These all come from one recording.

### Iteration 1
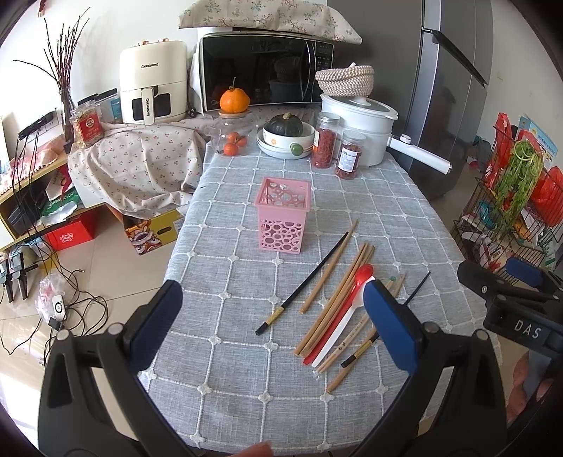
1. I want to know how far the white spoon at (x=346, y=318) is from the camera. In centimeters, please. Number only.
25.7
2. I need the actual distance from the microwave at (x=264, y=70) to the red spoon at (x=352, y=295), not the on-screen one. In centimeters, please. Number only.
65.0
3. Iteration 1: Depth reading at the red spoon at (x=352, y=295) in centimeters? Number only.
28.9

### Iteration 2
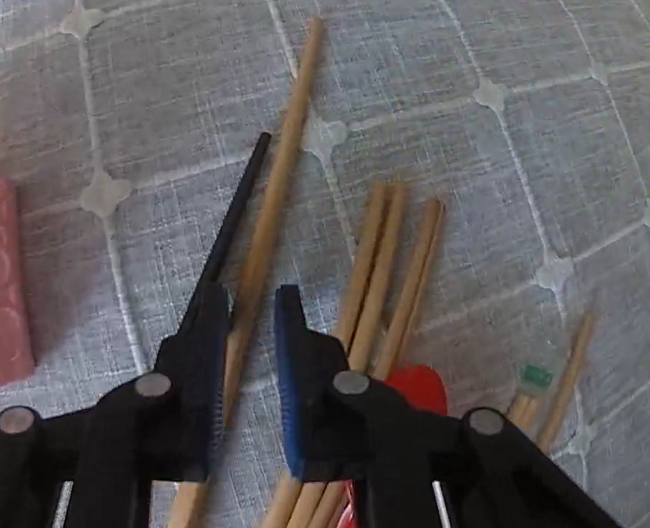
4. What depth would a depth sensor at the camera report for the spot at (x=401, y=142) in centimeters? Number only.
14.5
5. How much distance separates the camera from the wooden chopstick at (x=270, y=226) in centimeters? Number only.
13.3
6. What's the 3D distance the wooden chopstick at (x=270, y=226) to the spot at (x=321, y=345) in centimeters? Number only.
5.1
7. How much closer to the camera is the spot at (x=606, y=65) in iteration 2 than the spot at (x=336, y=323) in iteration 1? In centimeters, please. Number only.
8.9

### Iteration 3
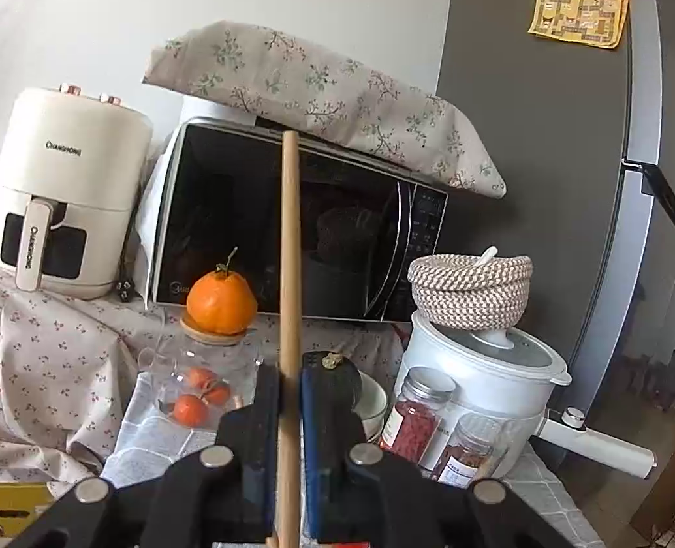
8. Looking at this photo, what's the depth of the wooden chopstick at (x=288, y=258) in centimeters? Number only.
14.4
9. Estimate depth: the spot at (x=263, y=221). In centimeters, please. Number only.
53.2
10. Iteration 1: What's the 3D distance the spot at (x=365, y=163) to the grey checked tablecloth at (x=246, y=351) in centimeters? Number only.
55.2
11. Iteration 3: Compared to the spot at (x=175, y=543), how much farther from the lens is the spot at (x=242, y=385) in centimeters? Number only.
47.0
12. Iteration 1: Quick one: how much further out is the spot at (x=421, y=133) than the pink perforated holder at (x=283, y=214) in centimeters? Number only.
25.1
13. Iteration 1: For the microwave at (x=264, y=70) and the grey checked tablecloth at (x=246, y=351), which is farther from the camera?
microwave
